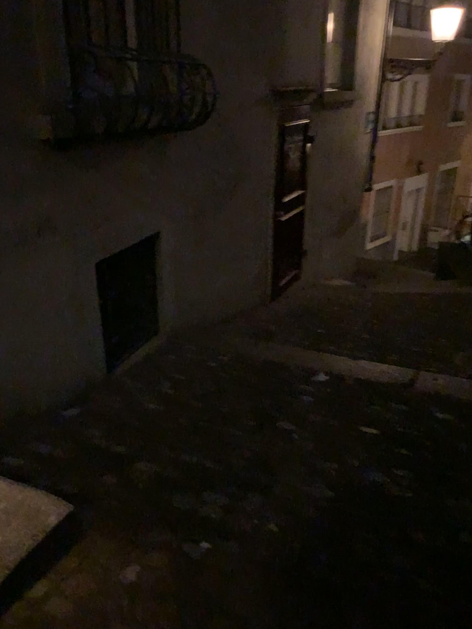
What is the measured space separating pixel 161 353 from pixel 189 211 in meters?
1.09

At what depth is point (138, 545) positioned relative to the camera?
1.79m

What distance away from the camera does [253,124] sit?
16.1 feet

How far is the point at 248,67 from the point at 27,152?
282 centimetres

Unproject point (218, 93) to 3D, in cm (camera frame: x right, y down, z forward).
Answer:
(-14, -166, 408)

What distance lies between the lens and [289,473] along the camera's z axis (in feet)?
7.51

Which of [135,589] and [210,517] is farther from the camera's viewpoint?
[210,517]

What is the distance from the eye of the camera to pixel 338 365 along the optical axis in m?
3.59

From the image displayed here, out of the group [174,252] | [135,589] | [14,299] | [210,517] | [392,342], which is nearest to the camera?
[135,589]

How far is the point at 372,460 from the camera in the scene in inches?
95.8

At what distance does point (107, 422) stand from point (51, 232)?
37.1 inches

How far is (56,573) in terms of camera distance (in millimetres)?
1633

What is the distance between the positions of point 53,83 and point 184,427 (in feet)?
5.50

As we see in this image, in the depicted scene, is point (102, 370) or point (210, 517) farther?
point (102, 370)

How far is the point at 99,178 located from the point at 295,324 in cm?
227

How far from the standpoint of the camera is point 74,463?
2.22m

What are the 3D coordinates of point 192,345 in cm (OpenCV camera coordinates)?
(-31, 22, 386)

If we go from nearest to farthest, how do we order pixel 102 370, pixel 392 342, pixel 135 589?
1. pixel 135 589
2. pixel 102 370
3. pixel 392 342

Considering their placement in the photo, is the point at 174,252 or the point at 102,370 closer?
the point at 102,370

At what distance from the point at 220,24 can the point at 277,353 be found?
94.5 inches

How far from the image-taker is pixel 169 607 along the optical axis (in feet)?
5.11

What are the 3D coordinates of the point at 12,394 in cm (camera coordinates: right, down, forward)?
(-100, 36, 244)

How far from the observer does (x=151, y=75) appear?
274cm
